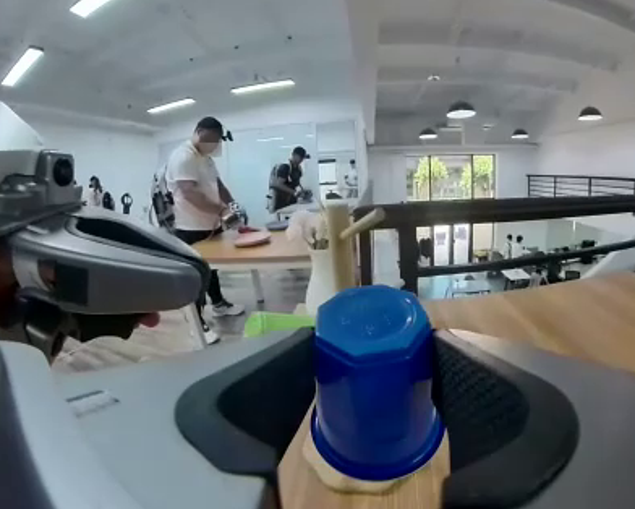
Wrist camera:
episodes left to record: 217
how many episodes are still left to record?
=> there are 217 episodes left to record.
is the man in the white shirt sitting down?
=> no, he's standing
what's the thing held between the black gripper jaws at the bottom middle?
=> it's a shiny blue cup turned upside down.
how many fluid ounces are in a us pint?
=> there are 16 us fluid ounces in a us pint.
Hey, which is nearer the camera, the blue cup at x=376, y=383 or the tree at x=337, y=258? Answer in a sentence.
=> The blue cup is closest.
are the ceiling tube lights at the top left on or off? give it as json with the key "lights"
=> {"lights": "on"}
